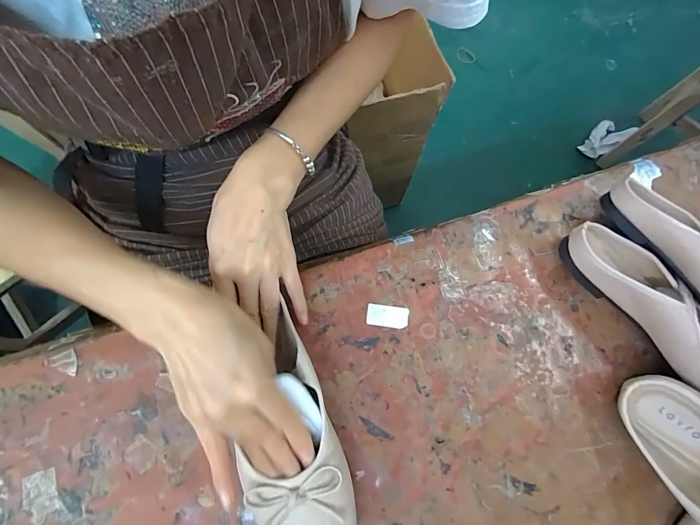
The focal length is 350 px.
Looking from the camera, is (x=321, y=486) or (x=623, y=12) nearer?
(x=321, y=486)

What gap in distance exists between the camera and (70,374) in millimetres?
314

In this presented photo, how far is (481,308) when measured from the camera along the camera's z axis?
350 mm

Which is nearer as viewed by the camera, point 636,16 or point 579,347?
point 579,347

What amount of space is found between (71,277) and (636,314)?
1.523ft

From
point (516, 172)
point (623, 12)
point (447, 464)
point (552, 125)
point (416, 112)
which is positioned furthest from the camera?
point (623, 12)

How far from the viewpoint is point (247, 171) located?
11.63 inches

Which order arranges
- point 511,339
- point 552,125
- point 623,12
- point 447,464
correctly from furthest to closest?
point 623,12, point 552,125, point 511,339, point 447,464

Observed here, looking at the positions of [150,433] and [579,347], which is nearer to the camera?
[150,433]

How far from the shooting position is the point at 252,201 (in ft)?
0.97

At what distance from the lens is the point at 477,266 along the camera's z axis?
0.36 meters

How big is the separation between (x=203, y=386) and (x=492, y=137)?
4.179 ft

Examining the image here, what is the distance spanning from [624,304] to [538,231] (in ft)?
0.34

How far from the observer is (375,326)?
13.47 inches

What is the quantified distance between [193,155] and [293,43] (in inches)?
5.94

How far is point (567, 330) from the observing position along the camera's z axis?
348 mm

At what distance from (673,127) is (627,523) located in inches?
44.42

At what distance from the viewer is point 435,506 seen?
0.983 feet

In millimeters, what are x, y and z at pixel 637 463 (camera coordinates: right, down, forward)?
(260, 182, 314)

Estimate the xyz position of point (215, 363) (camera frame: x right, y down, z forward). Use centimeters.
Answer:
(-8.9, 6.7, 23.0)

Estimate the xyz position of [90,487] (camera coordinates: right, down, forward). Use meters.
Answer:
(-0.221, 0.192, 0.297)

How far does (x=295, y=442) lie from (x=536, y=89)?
1.53 m

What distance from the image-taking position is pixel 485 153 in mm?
1177
